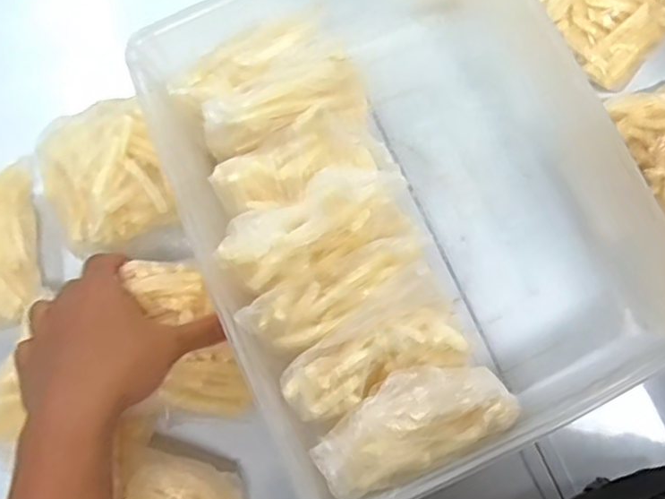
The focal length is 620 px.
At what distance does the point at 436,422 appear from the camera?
14.60 inches

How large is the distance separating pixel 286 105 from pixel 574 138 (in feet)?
0.70

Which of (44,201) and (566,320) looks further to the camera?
(44,201)

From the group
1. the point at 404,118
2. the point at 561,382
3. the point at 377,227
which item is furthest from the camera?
the point at 404,118

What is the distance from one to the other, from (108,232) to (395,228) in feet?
0.76

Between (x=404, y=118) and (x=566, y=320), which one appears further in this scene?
(x=404, y=118)

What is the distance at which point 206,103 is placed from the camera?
0.45m

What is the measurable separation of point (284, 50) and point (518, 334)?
28.9 centimetres

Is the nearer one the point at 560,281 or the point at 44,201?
the point at 560,281

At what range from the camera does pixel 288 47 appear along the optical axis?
45.4 cm

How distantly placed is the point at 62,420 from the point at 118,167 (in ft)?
0.74

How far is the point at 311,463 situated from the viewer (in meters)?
0.39

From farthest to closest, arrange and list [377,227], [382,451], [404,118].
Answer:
[404,118], [377,227], [382,451]

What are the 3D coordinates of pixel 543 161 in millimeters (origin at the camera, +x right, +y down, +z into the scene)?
(181, -75, 507)

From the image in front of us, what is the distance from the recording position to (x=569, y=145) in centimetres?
45.8

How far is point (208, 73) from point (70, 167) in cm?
14.7

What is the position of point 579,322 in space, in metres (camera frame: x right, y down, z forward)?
(0.202, 0.060, 0.488)

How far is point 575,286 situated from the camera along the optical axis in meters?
0.49

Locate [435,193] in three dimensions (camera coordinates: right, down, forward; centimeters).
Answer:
(9.0, -4.8, 52.3)

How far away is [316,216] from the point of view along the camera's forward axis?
41.7 cm

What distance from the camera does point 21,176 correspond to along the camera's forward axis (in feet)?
1.78

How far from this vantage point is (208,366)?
46.6cm

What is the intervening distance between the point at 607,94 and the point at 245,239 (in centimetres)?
33.3
